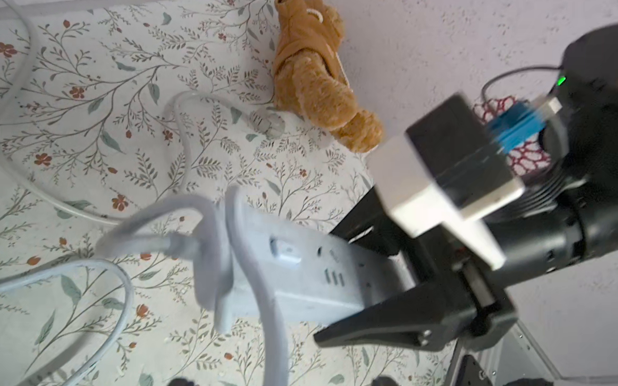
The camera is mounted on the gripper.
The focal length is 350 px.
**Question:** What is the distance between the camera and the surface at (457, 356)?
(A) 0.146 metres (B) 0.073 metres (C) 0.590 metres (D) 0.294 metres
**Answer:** (C)

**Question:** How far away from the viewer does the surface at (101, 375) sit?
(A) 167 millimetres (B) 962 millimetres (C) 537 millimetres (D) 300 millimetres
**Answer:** (D)

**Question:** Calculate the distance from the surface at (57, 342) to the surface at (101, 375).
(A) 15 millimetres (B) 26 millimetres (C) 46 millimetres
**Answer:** (C)

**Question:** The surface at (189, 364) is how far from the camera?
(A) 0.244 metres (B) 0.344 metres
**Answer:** (B)

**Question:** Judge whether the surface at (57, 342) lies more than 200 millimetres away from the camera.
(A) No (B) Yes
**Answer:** (B)

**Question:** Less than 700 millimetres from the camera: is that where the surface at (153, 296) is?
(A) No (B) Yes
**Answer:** (B)

